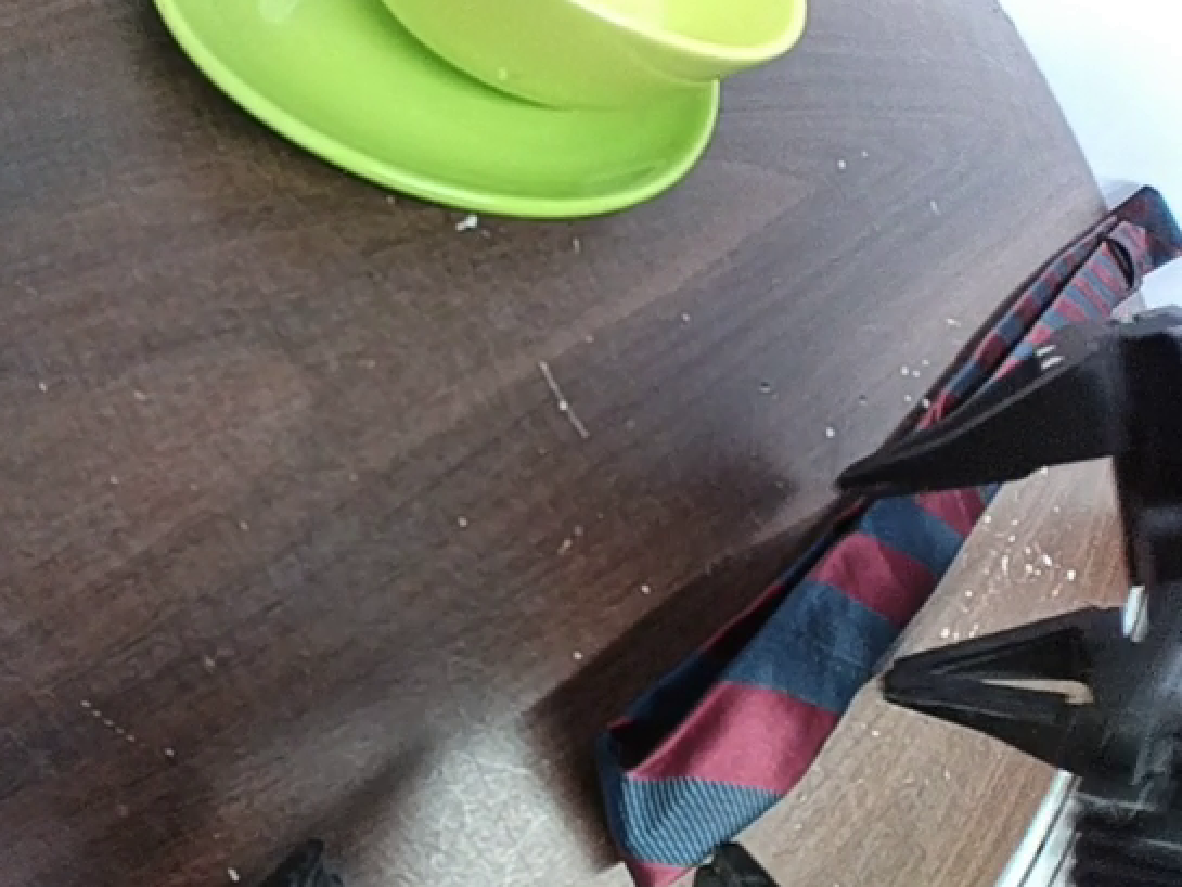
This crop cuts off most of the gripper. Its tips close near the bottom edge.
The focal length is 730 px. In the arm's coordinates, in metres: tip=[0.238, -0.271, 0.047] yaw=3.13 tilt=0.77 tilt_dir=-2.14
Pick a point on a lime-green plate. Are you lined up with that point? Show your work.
Lime-green plate: pixel (293, 37)
Spot straight below the gripper: (425, 823)
Gap right in the picture ≈ -0.042 m
Gap up in the picture ≈ 0.157 m
Picture right, in the arm's axes = (cos(yaw), sin(yaw)) = (cos(3.13), sin(3.13)) = (-1.000, 0.012)
Picture up, in the arm's axes = (-sin(yaw), cos(yaw)) = (-0.012, -1.000)
Move = gap right · picture right + gap up · picture up = -0.042 · (-1.000, 0.012) + 0.157 · (-0.012, -1.000) = (0.040, -0.158) m
Target = tip + move = (0.238, -0.271) + (0.040, -0.158) = (0.278, -0.429) m
Distance to move = √(0.040² + (-0.158)²) = 0.163 m
Lined up (within 0.02 m)? 0.163 ≥ 0.02, so no
